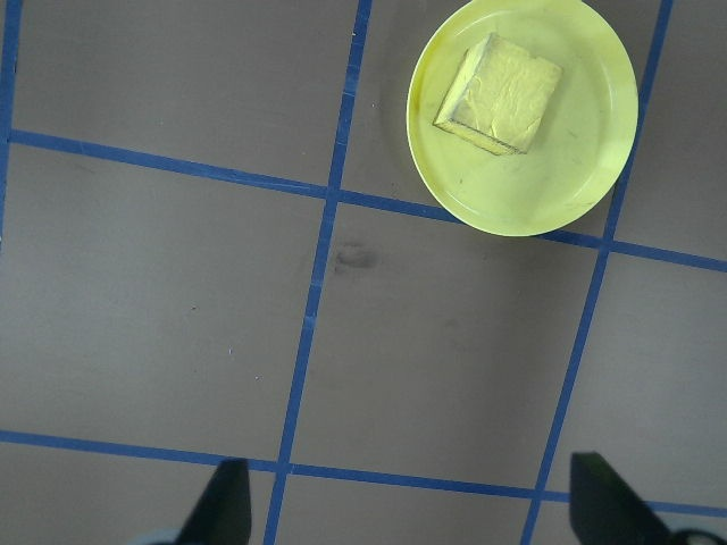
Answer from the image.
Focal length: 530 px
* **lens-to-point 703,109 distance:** 43.6 cm
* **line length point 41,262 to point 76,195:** 5.9 cm
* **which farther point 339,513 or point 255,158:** point 339,513
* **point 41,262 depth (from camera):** 39.9 cm
